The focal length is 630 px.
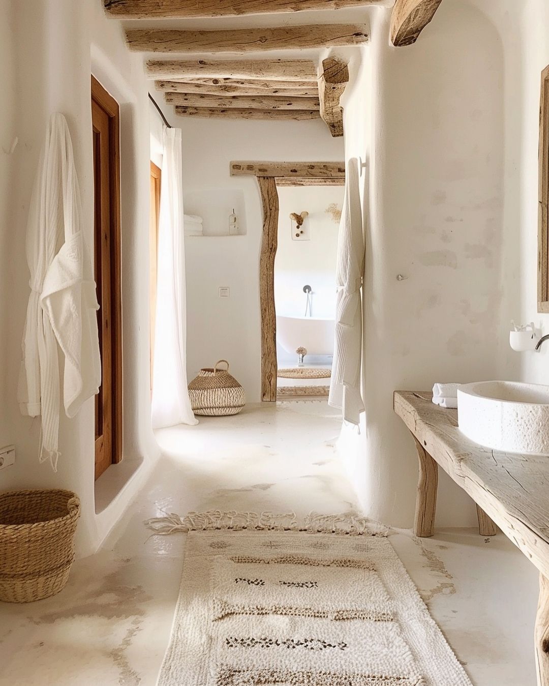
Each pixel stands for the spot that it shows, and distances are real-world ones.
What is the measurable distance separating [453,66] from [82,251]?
1700mm

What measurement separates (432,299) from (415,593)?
120 cm

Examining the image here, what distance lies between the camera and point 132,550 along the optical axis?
2453 mm

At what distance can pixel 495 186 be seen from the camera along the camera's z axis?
2.64 meters

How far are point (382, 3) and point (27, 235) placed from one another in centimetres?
178

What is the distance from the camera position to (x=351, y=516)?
9.14ft

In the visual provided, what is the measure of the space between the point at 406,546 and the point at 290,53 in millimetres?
2737

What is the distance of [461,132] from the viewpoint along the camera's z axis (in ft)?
8.66

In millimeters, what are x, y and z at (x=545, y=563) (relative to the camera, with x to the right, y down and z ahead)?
(470, 382, 1086)

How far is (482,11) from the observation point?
2.58 meters

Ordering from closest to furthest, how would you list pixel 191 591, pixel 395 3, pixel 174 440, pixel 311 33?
pixel 191 591 → pixel 395 3 → pixel 311 33 → pixel 174 440

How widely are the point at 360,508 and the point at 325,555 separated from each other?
1.72ft

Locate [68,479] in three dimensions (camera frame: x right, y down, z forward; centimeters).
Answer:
(-78, 51, 237)

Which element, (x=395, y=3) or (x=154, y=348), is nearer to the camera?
(x=395, y=3)

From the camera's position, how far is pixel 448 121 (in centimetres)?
264

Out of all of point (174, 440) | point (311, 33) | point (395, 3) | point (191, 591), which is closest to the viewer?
point (191, 591)

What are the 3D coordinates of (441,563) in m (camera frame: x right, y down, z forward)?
(0.62, 0.82, 2.33)

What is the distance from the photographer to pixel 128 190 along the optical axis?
345 cm

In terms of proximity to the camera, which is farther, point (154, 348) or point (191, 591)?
point (154, 348)

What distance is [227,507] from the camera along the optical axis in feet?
9.60

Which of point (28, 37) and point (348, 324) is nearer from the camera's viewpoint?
point (28, 37)

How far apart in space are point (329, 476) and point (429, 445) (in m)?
1.52

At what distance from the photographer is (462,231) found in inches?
105
